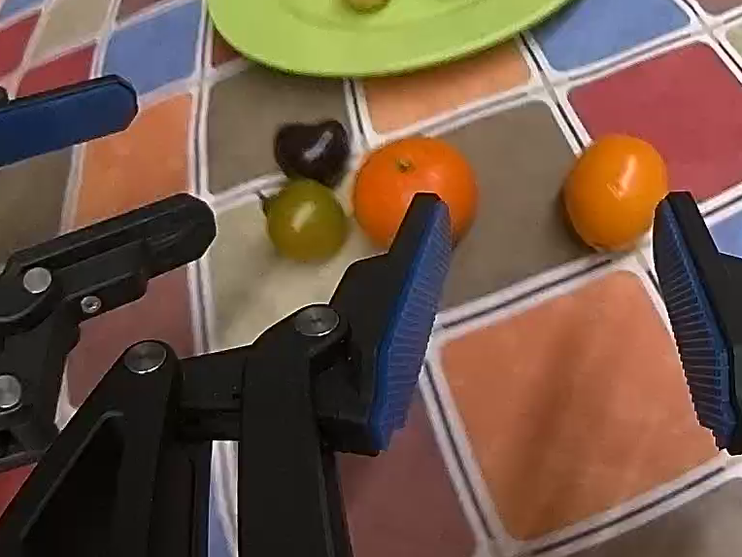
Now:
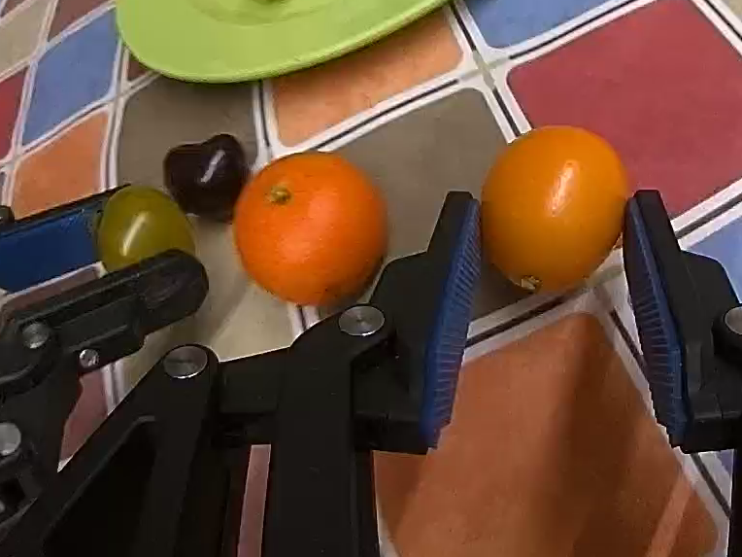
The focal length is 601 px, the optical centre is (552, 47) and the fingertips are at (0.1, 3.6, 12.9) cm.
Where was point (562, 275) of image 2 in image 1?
[621, 239]
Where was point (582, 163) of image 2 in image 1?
[642, 152]
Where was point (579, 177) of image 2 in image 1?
[640, 161]
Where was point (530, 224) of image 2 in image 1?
[606, 191]
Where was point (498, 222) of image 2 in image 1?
[580, 197]
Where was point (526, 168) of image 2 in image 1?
[603, 153]
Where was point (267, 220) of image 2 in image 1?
[392, 183]
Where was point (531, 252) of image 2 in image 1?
[605, 220]
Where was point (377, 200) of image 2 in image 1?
[472, 178]
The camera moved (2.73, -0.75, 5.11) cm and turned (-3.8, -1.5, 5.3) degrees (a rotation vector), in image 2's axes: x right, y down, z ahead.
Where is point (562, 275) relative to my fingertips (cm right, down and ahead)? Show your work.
Match in image 1: (621, 239)
Lens distortion: small
Corrected for the turn = (621, 239) rotated by (3.8, 1.5, -5.3) degrees = (651, 189)
Parallax in x = 651 − 562 = 89 px
Pixels from centre = 651 − 552 = 99 px
Depth = (focal length × move right − pixels from centre × move ahead) ÷ parallax = (601 × 2.73 − 99 × 5.11) ÷ 89 = (1640.73 − 505.89) ÷ 89 = 1134.84 ÷ 89 = 12.8 cm
Right of the camera ≈ 0.2 cm
Down from the camera ≈ 5.1 cm
From the fingertips = (right, down, depth) − fingertips = (0.2, 5.1, 12.8) − (0.1, 3.6, 12.9) = (0.1, 1.5, -0.1) cm
Between the fingers? maybe
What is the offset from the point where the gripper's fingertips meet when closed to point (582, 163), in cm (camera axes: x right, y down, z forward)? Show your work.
Match in image 1: (642, 152)
Lens distortion: small
Corrected for the turn = (642, 152) rotated by (3.8, 1.5, -5.3) degrees = (665, 102)
Parallax in x = 665 − 582 = 83 px
Pixels from centre = 665 − 552 = 113 px
Depth = (focal length × move right − pixels from centre × move ahead) ÷ parallax = (601 × 2.73 − 113 × 5.11) ÷ 83 = (1640.73 − 577.43) ÷ 83 = 1063.3 ÷ 83 = 12.8 cm
Right of the camera = (x − centre x) × depth ÷ focal length = (582 − 552) × 12.8 ÷ 601 = 0.6 cm
Down from the camera = (y − centre y) × depth ÷ focal length = (163 − 47) × 12.8 ÷ 601 = 2.5 cm
From the fingertips = (right, down, depth) − fingertips = (0.6, 2.5, 12.8) − (0.1, 3.6, 12.9) = (0.5, -1.1, -0.1) cm
Between the fingers? maybe
